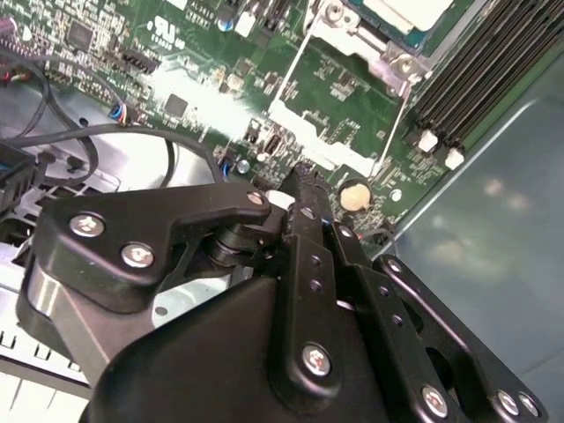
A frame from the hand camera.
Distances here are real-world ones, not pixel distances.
> Compute the norm of the vector from the spot at pixel [70, 208] to the spot at pixel [484, 122].
Best guess: 8.4 inches.
> If I'm looking through this camera, how far away is the spot at pixel [432, 40]?
Somewhere near 7.0 inches.
> Please report the distance between the lens and the spot at pixel [484, 122].
Looks like 7.9 inches.
> Determine whether the spot at pixel [340, 120] is positioned at a distance of less than 4 inches from the camera. (Y/N)
N
> Depth reading at the spot at pixel [303, 25]?
That's 7.0 inches.
